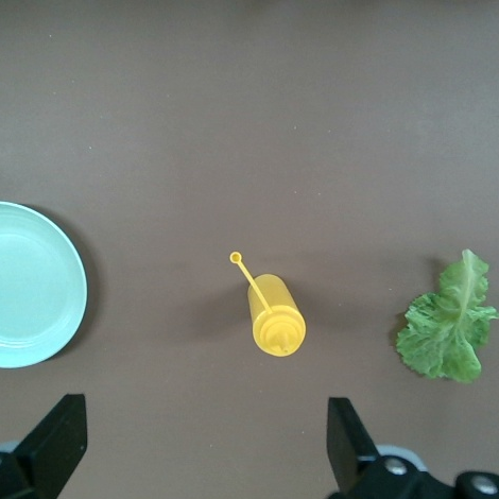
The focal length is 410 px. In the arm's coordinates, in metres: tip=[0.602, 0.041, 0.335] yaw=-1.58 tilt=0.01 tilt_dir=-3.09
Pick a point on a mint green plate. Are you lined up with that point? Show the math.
Mint green plate: pixel (0, 281)
Going straight down, the gripper lands at: (226, 270)
Error right in the picture: about -0.273 m
Error up in the picture: about -0.010 m
Picture right, in the arm's axes = (cos(yaw), sin(yaw)) = (cos(-1.58), sin(-1.58)) = (-0.009, -1.000)
Picture up, in the arm's axes = (-sin(yaw), cos(yaw)) = (1.000, -0.009)
Move = error right * picture right + error up * picture up = -0.273 * (-0.009, -1.000) + (-0.010) * (1.000, -0.009) = (-0.008, 0.273) m
New position = tip + move = (0.602, 0.041) + (-0.008, 0.273) = (0.594, 0.314) m
Distance to move = sqrt((-0.008)^2 + 0.273^2) = 0.273 m
Lined up (within 0.02 m)? 0.273 >= 0.02, so no
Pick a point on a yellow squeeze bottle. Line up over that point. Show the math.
Yellow squeeze bottle: pixel (279, 328)
Going straight down, the gripper lands at: (226, 270)
Error right in the picture: about 0.048 m
Error up in the picture: about -0.027 m
Picture right, in the arm's axes = (cos(yaw), sin(yaw)) = (cos(-1.58), sin(-1.58)) = (-0.009, -1.000)
Picture up, in the arm's axes = (-sin(yaw), cos(yaw)) = (1.000, -0.009)
Move = error right * picture right + error up * picture up = 0.048 * (-0.009, -1.000) + (-0.027) * (1.000, -0.009) = (-0.027, -0.048) m
New position = tip + move = (0.602, 0.041) + (-0.027, -0.048) = (0.575, -0.007) m
Distance to move = sqrt((-0.027)^2 + (-0.048)^2) = 0.055 m
Lined up before the move (within 0.02 m)? 0.055 >= 0.02, so no
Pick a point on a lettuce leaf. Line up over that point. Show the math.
Lettuce leaf: pixel (449, 323)
Going straight down, the gripper lands at: (226, 270)
Error right in the picture: about 0.269 m
Error up in the picture: about -0.065 m
Picture right, in the arm's axes = (cos(yaw), sin(yaw)) = (cos(-1.58), sin(-1.58)) = (-0.009, -1.000)
Picture up, in the arm's axes = (-sin(yaw), cos(yaw)) = (1.000, -0.009)
Move = error right * picture right + error up * picture up = 0.269 * (-0.009, -1.000) + (-0.065) * (1.000, -0.009) = (-0.067, -0.268) m
New position = tip + move = (0.602, 0.041) + (-0.067, -0.268) = (0.535, -0.227) m
Distance to move = sqrt((-0.067)^2 + (-0.268)^2) = 0.276 m
Lined up before the move (within 0.02 m)? 0.276 >= 0.02, so no
